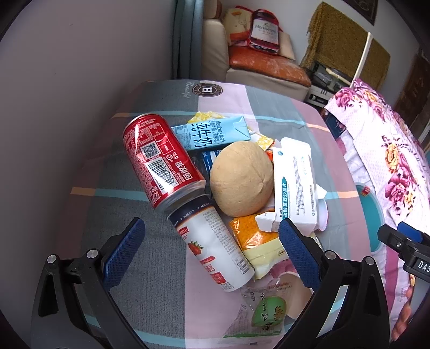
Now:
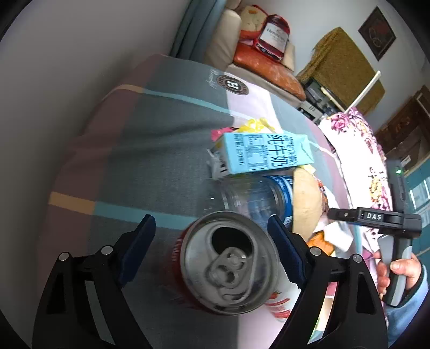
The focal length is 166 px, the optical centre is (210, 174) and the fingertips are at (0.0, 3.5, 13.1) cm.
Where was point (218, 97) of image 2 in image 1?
[189, 104]
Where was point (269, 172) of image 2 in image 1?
[197, 151]
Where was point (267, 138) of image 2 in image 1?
[191, 127]
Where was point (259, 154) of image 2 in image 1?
[183, 140]
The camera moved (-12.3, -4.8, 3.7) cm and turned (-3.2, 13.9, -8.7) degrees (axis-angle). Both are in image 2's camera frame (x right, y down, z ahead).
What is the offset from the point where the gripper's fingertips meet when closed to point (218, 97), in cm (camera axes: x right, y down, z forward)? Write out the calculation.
Match in image 1: (189, 104)
Lens distortion: small
Corrected for the turn = (189, 104) rotated by (3.2, -13.9, 8.7) degrees = (158, 83)
Parallax in x = 158 - 218 = -60 px
Pixels from centre = 158 - 210 = -52 px
Depth = (focal length × move right - pixels from centre × move ahead) / parallax = (166 × (-12.3) - (-52) × 3.7) / (-60) = (-2041.8 - (-192.4)) / (-60) = -1849.4 / (-60) = 30.8 cm
Right of the camera ≈ 1.5 cm
Down from the camera ≈ -15.6 cm
Offset = (right, down, depth) - fingertips = (1.5, -15.6, 30.8) - (0.0, 3.5, 13.1) = (1.5, -19.1, 17.7) cm
Is that point where the fingertips would close? no
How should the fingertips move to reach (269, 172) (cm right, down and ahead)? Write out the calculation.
Match in image 1: (197, 151)
Lens distortion: small
Corrected for the turn = (197, 151) rotated by (3.2, -13.9, 8.7) degrees = (159, 135)
Parallax in x = 159 - 269 = -110 px
Pixels from centre = 159 - 210 = -51 px
Depth = (focal length × move right - pixels from centre × move ahead) / parallax = (166 × (-12.3) - (-51) × 3.7) / (-110) = (-2041.8 - (-188.7)) / (-110) = -1853.1 / (-110) = 16.8 cm
Right of the camera ≈ 6.2 cm
Down from the camera ≈ -0.2 cm
Offset = (right, down, depth) - fingertips = (6.2, -0.2, 16.8) - (0.0, 3.5, 13.1) = (6.2, -3.7, 3.7) cm
Is that point where the fingertips would close? no
